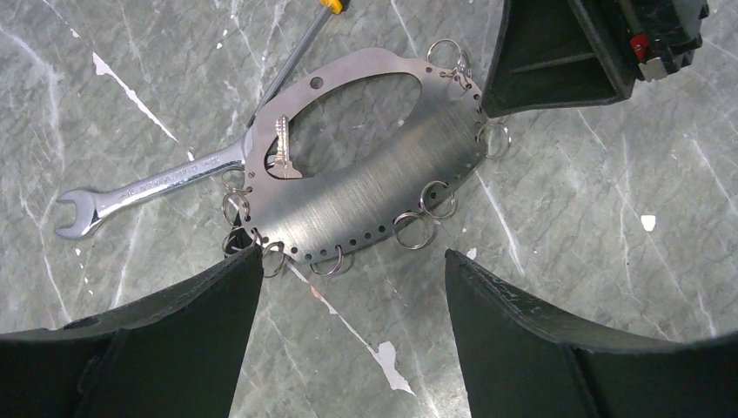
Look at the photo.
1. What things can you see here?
There is a curved metal plate with wire rings, a key, a spanner, a tool with a thin metal shaft, and some black parts around the edges, on a grey marbled surface.
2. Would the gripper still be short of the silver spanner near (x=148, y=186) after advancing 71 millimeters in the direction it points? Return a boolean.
True
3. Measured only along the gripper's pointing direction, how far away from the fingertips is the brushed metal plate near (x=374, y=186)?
About 82 millimeters
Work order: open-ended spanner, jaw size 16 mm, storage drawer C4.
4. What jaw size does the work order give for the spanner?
The work order gives a jaw size of 16 mm.
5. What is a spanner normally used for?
Turning nuts and bolts.
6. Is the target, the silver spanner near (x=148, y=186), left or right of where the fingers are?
Left
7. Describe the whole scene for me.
A curved, brushed metal plate with rings through holes along its edge lies on a grey marble-patterned surface with chipped white patches. Hand tools stick out from beneath it and a small key lies by its opening. Two dark gripper fingers reach in from the bottom, and a black object is at the top right.
